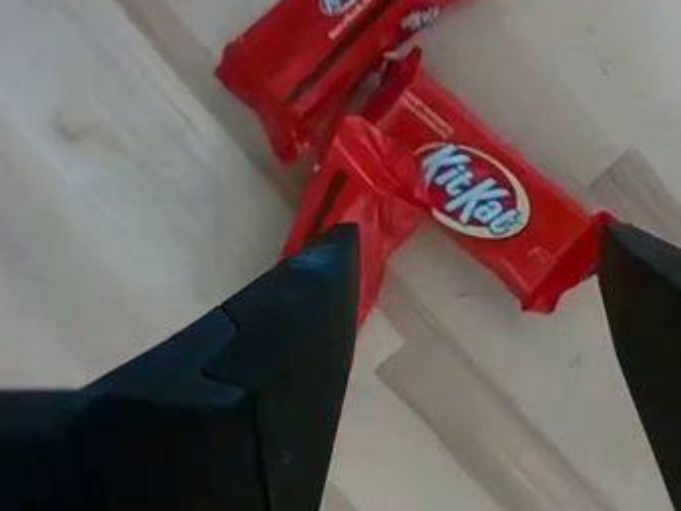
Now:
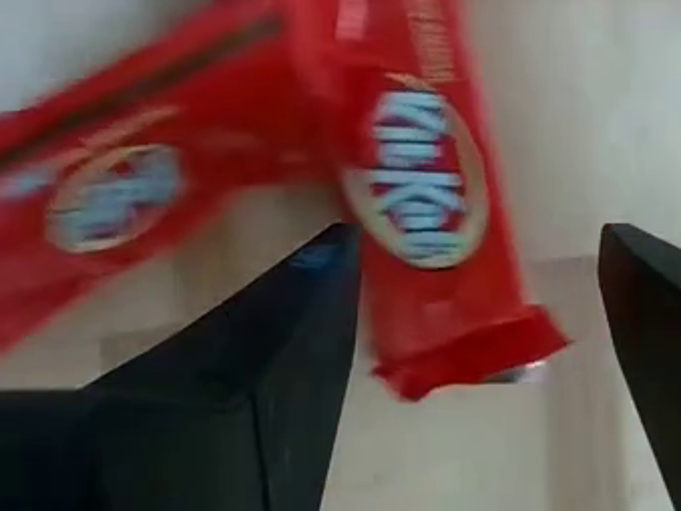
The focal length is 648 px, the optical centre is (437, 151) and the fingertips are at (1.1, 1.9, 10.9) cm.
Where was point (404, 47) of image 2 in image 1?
[418, 125]
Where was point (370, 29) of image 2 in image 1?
[391, 133]
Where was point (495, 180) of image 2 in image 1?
[518, 164]
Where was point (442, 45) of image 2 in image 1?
[436, 116]
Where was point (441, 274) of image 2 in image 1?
[522, 234]
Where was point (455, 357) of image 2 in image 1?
[560, 274]
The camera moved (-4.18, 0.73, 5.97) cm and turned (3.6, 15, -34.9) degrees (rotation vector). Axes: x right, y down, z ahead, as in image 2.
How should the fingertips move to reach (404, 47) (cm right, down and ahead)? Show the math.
In image 1: (418, 125)
Lens distortion: small
Without the rotation = (418, 125) rotated by (-3.6, -15, 34.9) degrees = (261, 105)
Disparity in x = 261 - 404 = -143 px
Pixels from centre = 261 - 437 = -176 px
Depth = (focal length × move right - pixels from centre × move ahead) / disparity = (648 × (-4.18) - (-176) × 5.97) / (-143) = (-2708.64 - (-1050.72)) / (-143) = -1657.92 / (-143) = 11.6 cm
Right of the camera = (x - centre x) × depth / focal length = (404 - 437) × 11.6 / 648 = -0.6 cm
Down from the camera = (y - centre y) × depth / focal length = (47 - 151) × 11.6 / 648 = -1.9 cm
Offset = (right, down, depth) - fingertips = (-0.6, -1.9, 11.6) - (1.1, 1.9, 10.9) = (-1.7, -3.8, 0.7) cm
Between the fingers? no
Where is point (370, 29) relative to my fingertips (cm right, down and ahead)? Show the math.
In image 1: (391, 133)
Lens distortion: small
Without the rotation = (391, 133) rotated by (-3.6, -15, 34.9) degrees = (232, 95)
Disparity in x = 232 - 370 = -138 px
Pixels from centre = 232 - 437 = -205 px
Depth = (focal length × move right - pixels from centre × move ahead) / disparity = (648 × (-4.18) - (-205) × 5.97) / (-138) = (-2708.64 - (-1223.85)) / (-138) = -1484.79 / (-138) = 10.8 cm
Right of the camera = (x - centre x) × depth / focal length = (370 - 437) × 10.8 / 648 = -1.1 cm
Down from the camera = (y - centre y) × depth / focal length = (29 - 151) × 10.8 / 648 = -2.0 cm
Offset = (right, down, depth) - fingertips = (-1.1, -2.0, 10.8) - (1.1, 1.9, 10.9) = (-2.2, -3.9, -0.1) cm
Between the fingers? no
